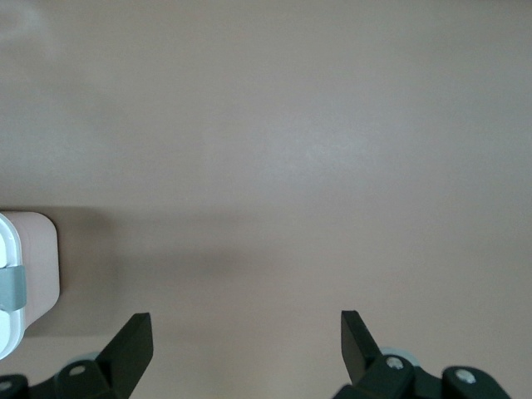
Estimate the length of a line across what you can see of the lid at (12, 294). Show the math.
True size ~ 19.1 cm
Edges: (12, 225), (12, 350)
Apparent size = 350 - 225 = 125 px
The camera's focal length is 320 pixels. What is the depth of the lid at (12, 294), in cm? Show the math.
Distance = focal length * true size / apparent size = 320 * 19.1 / 125 = 48.9 cm
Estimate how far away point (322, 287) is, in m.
0.63
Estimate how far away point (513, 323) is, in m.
0.64
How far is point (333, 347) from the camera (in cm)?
64.2
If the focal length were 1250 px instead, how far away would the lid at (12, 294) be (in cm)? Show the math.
Distance = focal length * true size / apparent size = 1250 * 19.1 / 125 = 191.0 cm
